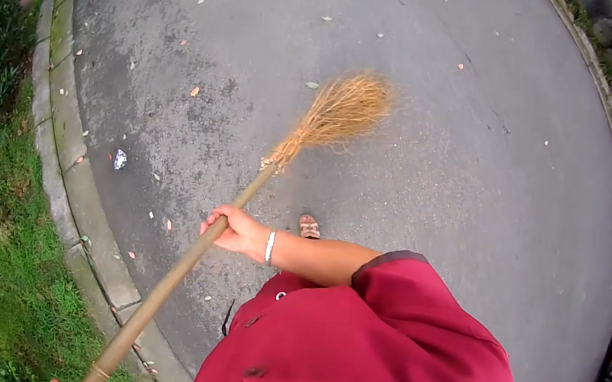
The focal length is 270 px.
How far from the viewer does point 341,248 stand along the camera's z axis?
38.0 cm

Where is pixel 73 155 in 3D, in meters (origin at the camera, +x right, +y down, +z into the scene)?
(-1.419, -0.254, 1.197)

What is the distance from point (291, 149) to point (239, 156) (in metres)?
0.62

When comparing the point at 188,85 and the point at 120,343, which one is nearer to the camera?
the point at 120,343

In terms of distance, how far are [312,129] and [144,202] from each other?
986 millimetres

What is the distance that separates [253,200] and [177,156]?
1.571 feet

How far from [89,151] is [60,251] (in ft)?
2.08

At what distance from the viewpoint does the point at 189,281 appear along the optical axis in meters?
1.28

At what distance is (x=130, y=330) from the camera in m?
0.25

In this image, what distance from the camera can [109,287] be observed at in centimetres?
122.9

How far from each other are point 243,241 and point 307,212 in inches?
35.42

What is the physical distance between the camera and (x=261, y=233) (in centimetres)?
44.3

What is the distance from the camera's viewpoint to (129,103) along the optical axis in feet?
4.10

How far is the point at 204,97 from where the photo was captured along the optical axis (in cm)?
131.2

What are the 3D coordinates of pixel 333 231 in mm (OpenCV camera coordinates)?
(135, 201, 1325)

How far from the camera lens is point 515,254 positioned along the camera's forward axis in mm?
1320

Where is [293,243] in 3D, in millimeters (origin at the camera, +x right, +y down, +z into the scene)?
(-19, 80, 412)

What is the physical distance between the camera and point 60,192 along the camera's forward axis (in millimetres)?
1138

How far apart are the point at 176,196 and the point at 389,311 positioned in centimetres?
130.2
